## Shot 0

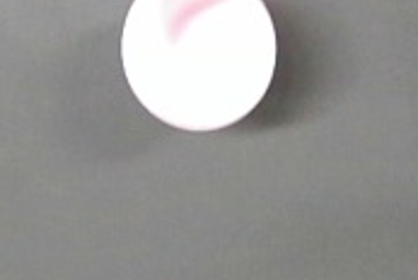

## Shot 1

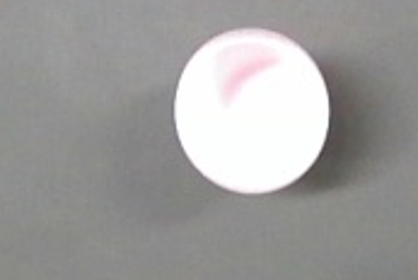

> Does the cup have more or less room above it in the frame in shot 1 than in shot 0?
More
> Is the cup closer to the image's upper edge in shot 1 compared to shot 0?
No
